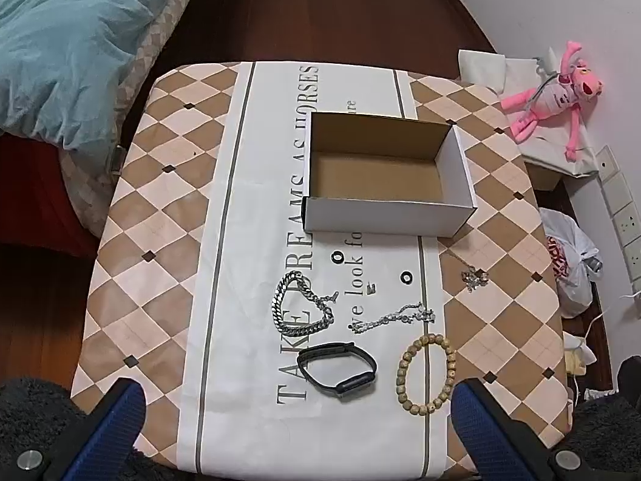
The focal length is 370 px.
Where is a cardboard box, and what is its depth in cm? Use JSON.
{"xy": [389, 175], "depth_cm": 44.3}
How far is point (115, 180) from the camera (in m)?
0.526
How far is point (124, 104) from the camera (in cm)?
54.4
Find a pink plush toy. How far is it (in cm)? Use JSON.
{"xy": [574, 85], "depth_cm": 67.1}
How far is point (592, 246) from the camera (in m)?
0.703
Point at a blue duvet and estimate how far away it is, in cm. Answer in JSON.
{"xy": [25, 36], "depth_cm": 35.0}
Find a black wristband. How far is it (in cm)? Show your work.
Position in the image: (339, 348)
Opposite edges: (332, 343), (343, 396)
Size in pixels = sqrt((343 - 332)^2 + (396 - 343)^2) = 54 px
Real size: about 5.3 cm
Distance from the camera = focal length * real size / size in pixels = 370 * 5.3 / 54 = 36.3 cm
